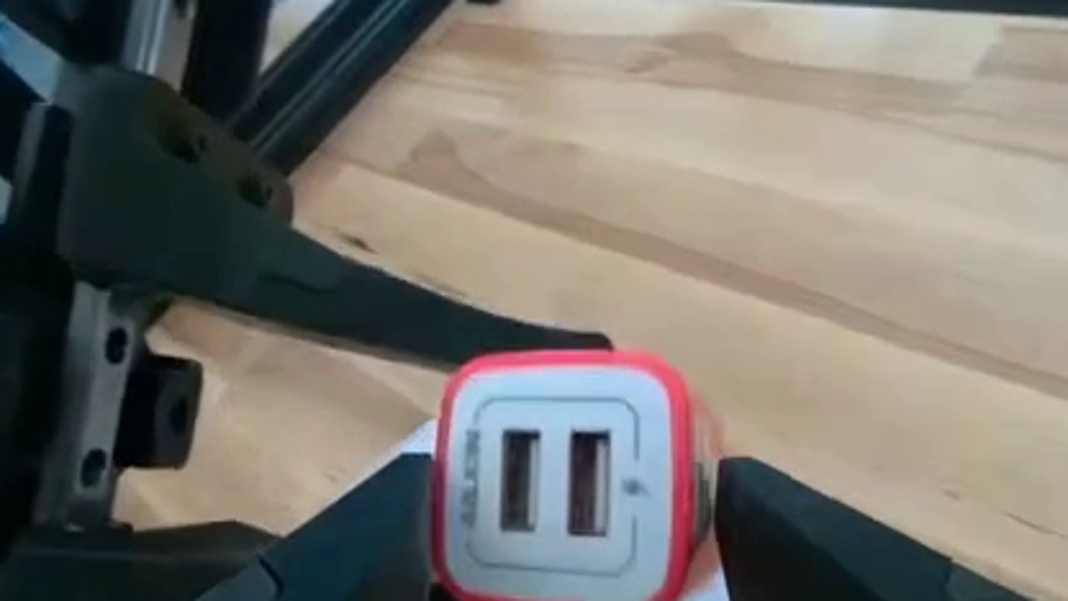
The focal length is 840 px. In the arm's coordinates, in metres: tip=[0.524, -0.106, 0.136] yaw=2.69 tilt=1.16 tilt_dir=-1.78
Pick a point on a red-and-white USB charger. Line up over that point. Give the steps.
Red-and-white USB charger: pixel (563, 522)
Where the gripper would land: (586, 501)
Offset right in the image ≈ 0.001 m
Offset up in the image ≈ -0.009 m
Image right, in the arm's axes = (cos(yaw), sin(yaw)) = (cos(2.69), sin(2.69)) = (-0.900, 0.436)
Image up, in the arm's axes = (-sin(yaw), cos(yaw)) = (-0.436, -0.900)
Move = offset right × image right + offset up × image up = 0.001 × (-0.900, 0.436) + (-0.009) × (-0.436, -0.900) = (0.003, 0.009) m
New position = tip + move = (0.524, -0.106) + (0.003, 0.009) = (0.527, -0.097) m
Distance to move = √(0.003² + 0.009²) = 0.009 m
Already lined up (within 0.02 m)? 0.009 < 0.02, so yes
